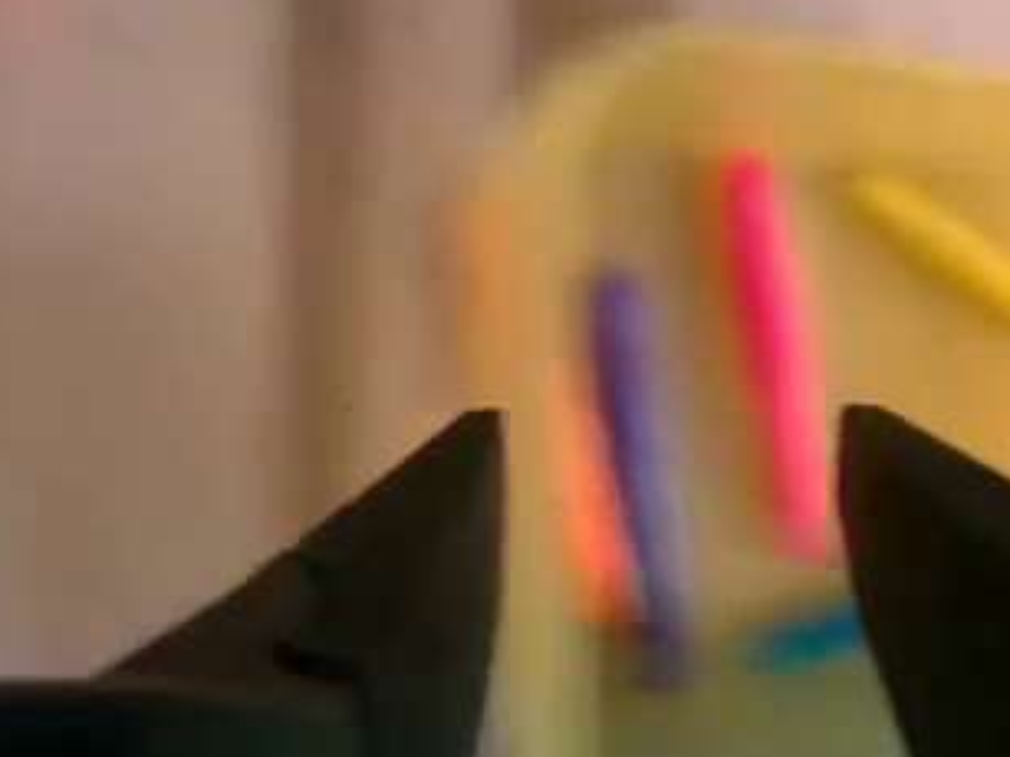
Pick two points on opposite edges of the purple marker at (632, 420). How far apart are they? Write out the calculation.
Real size ≈ 8.7 cm
Opposite edges: (608, 268), (675, 684)
Size in the image = √((675 − 608)² + (684 − 268)²) = 421 px
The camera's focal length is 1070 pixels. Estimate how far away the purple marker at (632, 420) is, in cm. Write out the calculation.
Depth = focal length × real size ÷ size in the image = 1070 × 8.7 ÷ 421 = 22.1 cm
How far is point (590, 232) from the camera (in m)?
0.21
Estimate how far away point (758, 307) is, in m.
0.23
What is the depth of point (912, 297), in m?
0.25
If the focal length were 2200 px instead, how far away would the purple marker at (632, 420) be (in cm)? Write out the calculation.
Depth = focal length × real size ÷ size in the image = 2200 × 8.7 ÷ 421 = 45.5 cm
